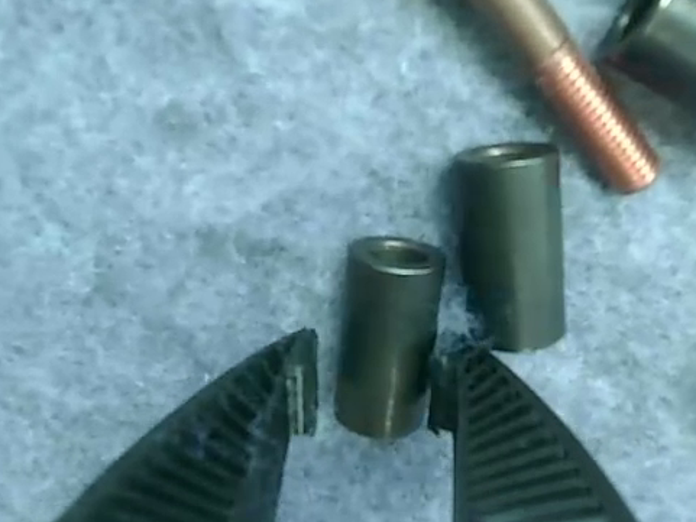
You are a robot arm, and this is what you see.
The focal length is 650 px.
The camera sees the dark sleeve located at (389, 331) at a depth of 11.5 centimetres.
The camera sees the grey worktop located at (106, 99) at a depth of 11.9 centimetres.
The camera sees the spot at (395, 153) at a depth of 11.8 centimetres.
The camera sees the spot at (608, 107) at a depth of 10.6 centimetres.
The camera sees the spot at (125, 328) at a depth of 13.5 centimetres.
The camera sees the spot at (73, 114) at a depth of 12.1 centimetres.
